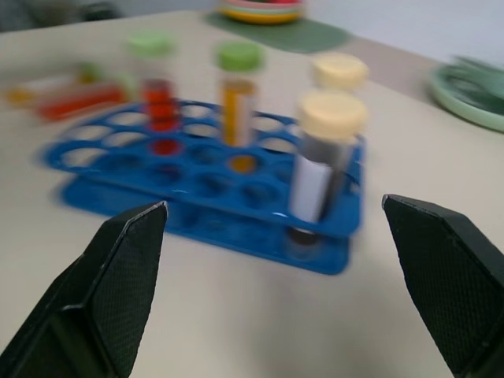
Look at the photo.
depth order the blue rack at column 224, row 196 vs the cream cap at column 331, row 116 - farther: the blue rack
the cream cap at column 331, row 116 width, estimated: 0.036 metres
